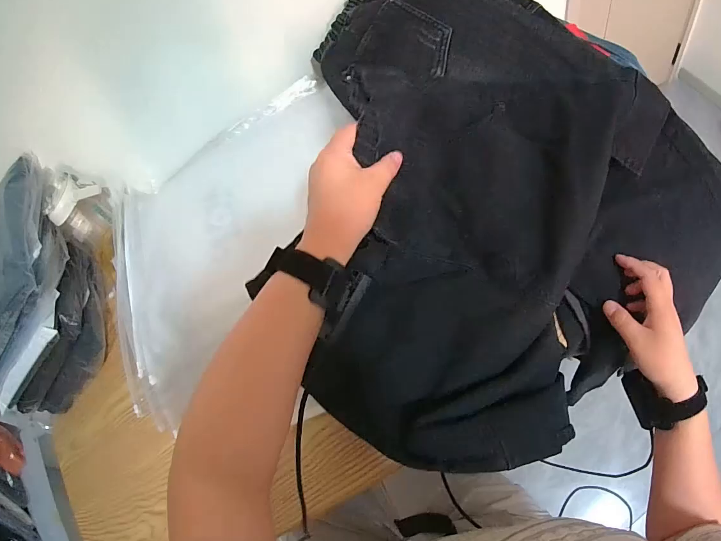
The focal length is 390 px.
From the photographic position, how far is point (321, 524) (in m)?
0.57

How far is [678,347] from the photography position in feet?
0.88

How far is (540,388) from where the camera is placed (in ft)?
1.17

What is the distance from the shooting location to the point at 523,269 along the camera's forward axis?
0.35 metres

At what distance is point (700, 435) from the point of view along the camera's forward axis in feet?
0.80

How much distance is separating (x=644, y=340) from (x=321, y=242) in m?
0.29

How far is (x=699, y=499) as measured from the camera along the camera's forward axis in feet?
0.74

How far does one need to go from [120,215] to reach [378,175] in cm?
52.1

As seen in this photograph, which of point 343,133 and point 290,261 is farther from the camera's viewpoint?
point 343,133

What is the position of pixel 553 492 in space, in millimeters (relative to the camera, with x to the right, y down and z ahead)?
(522, 671, 922)

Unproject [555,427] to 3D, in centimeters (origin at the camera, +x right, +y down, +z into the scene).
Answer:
(18.8, 16.3, 34.0)

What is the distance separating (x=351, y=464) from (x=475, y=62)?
1.586 feet

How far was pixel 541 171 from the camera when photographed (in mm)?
365

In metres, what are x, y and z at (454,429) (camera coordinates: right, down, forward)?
(0.080, 0.147, 0.334)

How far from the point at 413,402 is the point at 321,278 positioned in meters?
0.16

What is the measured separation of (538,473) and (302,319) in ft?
3.23

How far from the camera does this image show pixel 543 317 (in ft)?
1.12

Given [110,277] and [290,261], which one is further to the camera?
[110,277]

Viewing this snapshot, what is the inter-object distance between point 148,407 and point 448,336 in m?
0.44

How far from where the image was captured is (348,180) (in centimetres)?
31.1
